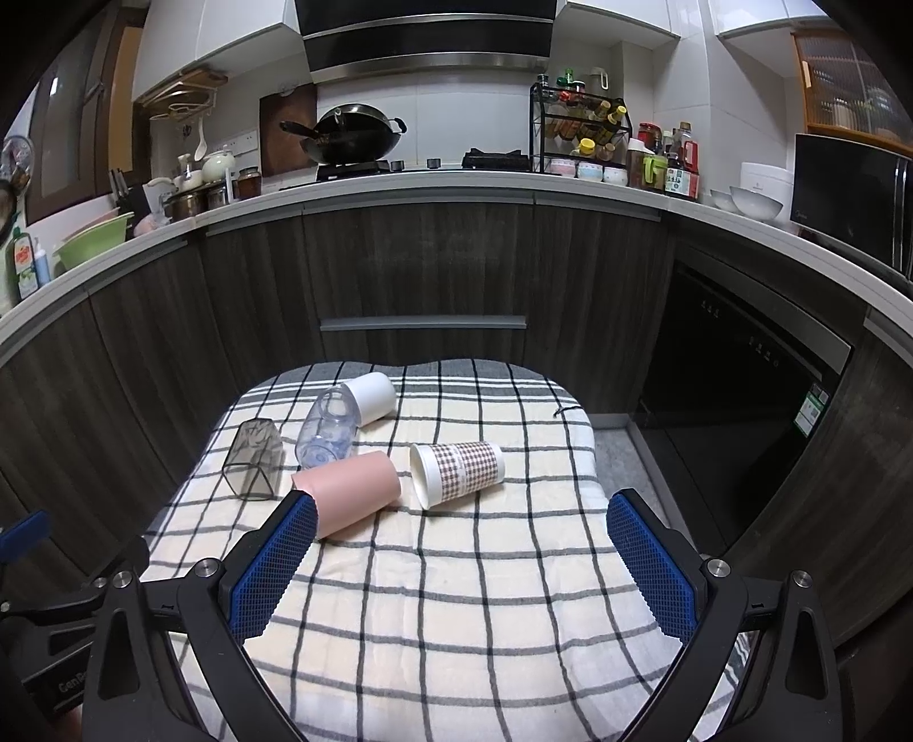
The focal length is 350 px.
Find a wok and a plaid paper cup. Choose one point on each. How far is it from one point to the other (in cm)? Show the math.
Wok: at (353, 132), depth ≈ 75.6 cm
Plaid paper cup: at (445, 470), depth ≈ 34.5 cm
Gap across the image ≈ 85.7 cm
Depth gap = 75.6 - 34.5 = 41.1 cm
Total distance = √(gap across the image² + depth gap²) = √(85.7² + 41.1²) = 95.0 cm
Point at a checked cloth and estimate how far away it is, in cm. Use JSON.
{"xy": [492, 614], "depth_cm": 26.8}
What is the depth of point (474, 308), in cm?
91.0
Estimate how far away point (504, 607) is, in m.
0.27
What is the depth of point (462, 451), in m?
0.36
